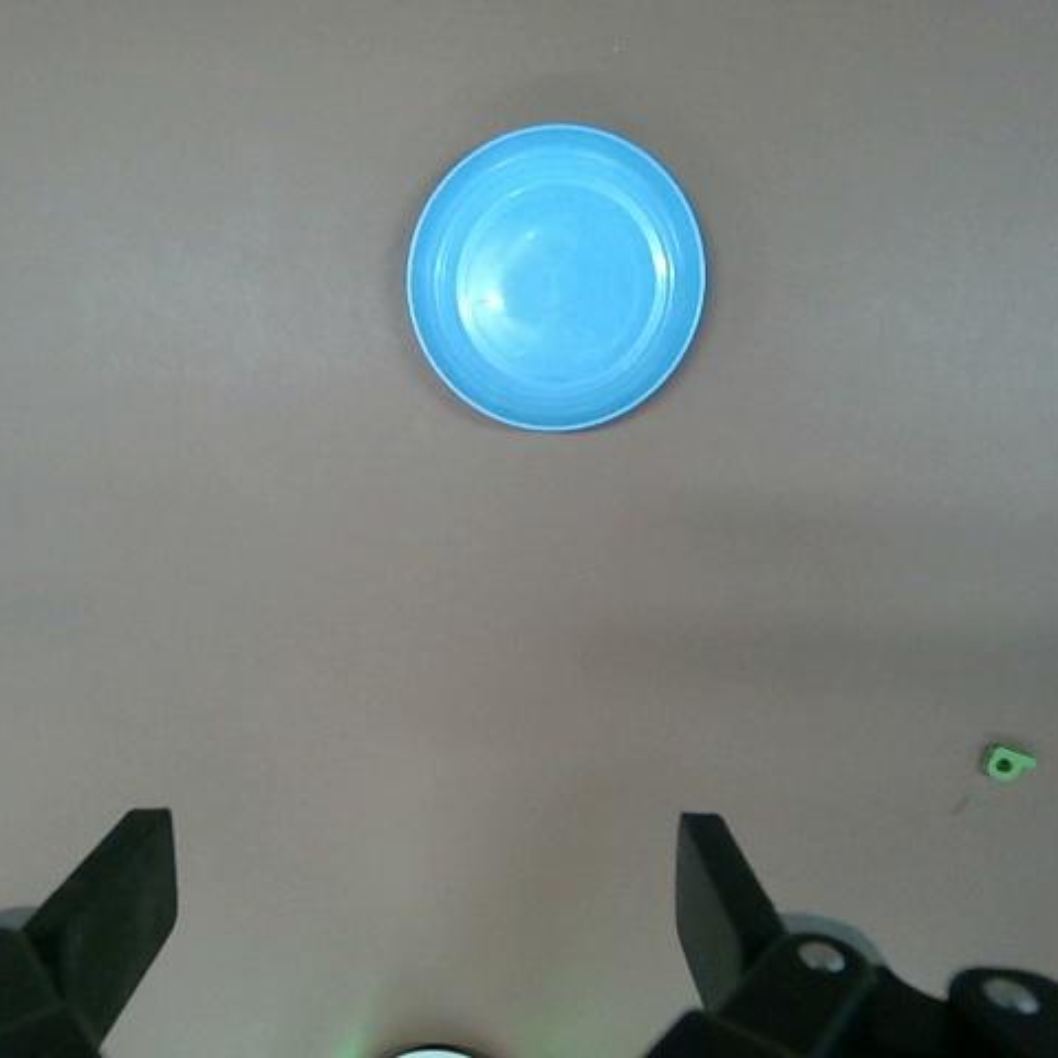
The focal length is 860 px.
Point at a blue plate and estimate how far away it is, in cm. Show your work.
Pixel: (556, 258)
Edges: (557, 126), (557, 428)
Span in pixels = 428 - 126 = 302 px
Actual span ≈ 19.8 cm
Depth = focal length · actual span / span in pixels = 860 · 19.8 / 302 = 56.4 cm
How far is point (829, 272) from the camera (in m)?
0.584
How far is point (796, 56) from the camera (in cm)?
56.4
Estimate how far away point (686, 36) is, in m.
0.566
